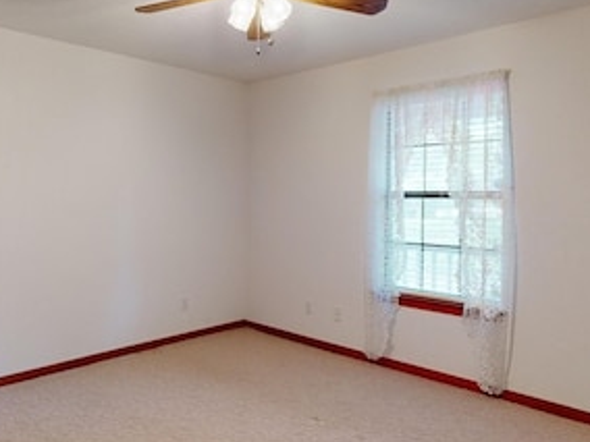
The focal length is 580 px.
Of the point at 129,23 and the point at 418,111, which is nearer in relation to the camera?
the point at 129,23

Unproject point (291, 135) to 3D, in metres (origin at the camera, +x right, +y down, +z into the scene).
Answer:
(-0.05, -0.73, 4.96)

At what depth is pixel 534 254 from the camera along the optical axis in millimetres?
3669

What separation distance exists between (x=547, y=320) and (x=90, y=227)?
306 centimetres

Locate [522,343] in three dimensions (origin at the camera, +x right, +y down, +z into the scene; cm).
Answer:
(136, 74, 373)

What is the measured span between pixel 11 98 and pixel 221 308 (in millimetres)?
2534

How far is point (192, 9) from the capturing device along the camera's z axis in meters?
3.19

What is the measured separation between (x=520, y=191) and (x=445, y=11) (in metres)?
1.19

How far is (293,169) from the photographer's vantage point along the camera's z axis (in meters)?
4.96

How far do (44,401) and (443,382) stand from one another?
8.42 feet

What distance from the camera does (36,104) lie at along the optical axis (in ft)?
12.2

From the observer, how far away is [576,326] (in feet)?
11.6

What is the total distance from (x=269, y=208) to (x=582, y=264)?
253 cm

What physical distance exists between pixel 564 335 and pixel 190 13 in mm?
2860

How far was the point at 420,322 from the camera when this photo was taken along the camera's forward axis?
4.20 meters

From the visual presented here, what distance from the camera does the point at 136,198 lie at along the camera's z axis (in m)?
4.42

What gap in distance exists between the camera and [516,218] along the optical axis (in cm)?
372

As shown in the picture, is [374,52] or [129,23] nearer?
[129,23]

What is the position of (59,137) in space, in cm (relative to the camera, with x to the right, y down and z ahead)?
(-165, -58, 386)

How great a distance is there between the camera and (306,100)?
15.9 feet
